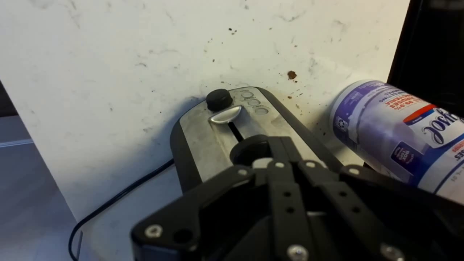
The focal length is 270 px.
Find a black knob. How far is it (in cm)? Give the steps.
Location: (219, 100)
Edge pixels: (207, 104), (230, 95)
Size in pixels = sqrt((230 - 207)^2 + (104 - 95)^2) = 25 px
Real size ≈ 2.7 cm
Distance = focal length * real size / size in pixels = 270 * 2.7 / 25 = 29.2 cm
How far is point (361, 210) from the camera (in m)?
0.091
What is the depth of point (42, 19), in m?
0.242
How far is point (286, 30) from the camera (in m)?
0.319
